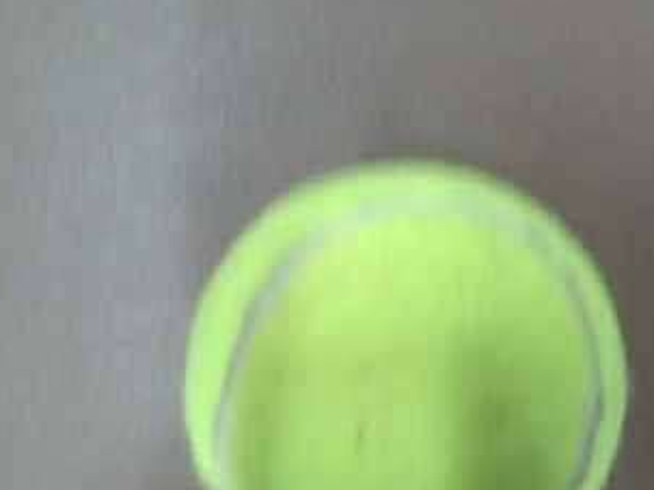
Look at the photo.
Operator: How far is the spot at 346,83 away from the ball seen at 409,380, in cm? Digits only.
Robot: 5.3
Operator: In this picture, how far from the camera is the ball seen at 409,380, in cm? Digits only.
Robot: 10.9
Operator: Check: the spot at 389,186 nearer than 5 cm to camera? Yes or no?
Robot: No.
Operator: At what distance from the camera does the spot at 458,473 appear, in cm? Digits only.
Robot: 11.0
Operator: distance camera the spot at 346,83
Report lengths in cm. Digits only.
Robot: 13.7
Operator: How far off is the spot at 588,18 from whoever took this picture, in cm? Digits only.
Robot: 13.4
